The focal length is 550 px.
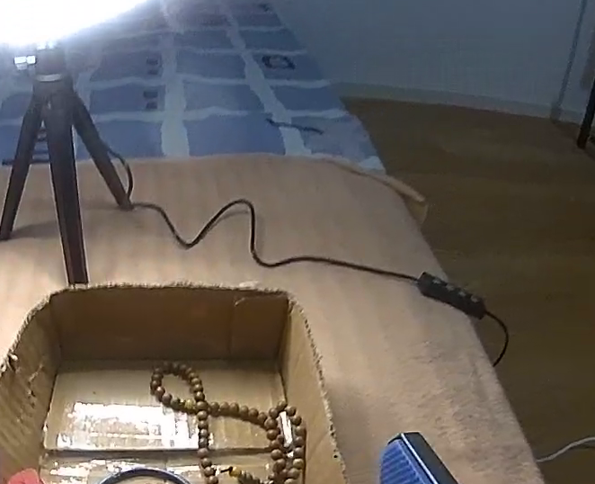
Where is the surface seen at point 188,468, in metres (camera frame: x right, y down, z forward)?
(-0.062, 0.135, 0.305)

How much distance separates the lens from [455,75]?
186.1 cm

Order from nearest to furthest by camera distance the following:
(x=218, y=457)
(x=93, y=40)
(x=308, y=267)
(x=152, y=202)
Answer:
(x=218, y=457) → (x=308, y=267) → (x=152, y=202) → (x=93, y=40)

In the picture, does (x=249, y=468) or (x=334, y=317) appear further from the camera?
(x=334, y=317)

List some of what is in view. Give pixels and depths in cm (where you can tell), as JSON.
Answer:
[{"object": "shallow cardboard box", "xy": [17, 374], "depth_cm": 28.8}, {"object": "long brown bead necklace", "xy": [251, 464]}]

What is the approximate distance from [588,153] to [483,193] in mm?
686

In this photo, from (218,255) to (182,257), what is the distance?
0.033 metres

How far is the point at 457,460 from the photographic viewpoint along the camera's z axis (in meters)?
0.341

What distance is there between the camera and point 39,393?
1.018 feet

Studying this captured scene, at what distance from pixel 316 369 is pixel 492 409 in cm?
17.3

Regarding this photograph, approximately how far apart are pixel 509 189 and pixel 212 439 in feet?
4.337

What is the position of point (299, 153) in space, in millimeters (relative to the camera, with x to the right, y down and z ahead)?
(5, -111, 696)

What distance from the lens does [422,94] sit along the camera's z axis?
1.891 metres

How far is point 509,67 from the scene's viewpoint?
186.5 cm

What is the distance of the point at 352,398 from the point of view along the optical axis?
37.4 cm

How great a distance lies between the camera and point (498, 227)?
128.1cm

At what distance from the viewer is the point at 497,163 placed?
1566 mm

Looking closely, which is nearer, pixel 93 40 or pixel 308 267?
pixel 308 267
